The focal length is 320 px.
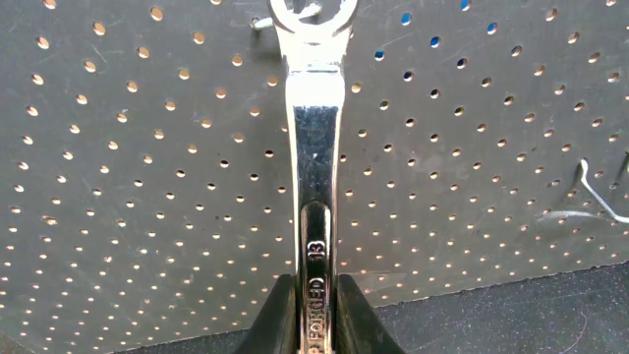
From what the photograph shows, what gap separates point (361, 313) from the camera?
2.95 inches

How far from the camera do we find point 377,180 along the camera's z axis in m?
0.191

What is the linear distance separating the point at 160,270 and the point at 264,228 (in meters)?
0.086

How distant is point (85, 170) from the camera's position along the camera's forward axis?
0.175m

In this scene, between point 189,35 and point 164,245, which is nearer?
point 189,35

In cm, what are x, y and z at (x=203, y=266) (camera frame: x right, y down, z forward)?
(-7.4, 6.4, 22.7)

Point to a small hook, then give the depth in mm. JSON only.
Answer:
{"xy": [260, 21], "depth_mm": 136}

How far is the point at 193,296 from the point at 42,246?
4.12 inches

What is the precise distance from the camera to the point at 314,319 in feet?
0.285

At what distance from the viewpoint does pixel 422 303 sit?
0.872 ft

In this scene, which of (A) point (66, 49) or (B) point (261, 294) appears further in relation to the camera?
(B) point (261, 294)

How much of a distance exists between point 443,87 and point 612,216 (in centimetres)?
17.6

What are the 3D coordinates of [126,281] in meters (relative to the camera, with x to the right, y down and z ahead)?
(-0.133, 0.076, 0.232)

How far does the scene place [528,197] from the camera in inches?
8.11

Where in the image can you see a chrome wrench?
(316,147)

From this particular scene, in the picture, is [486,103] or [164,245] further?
[164,245]

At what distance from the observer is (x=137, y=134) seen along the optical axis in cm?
16.4

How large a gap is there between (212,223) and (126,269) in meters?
0.080

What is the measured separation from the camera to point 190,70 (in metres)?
0.147
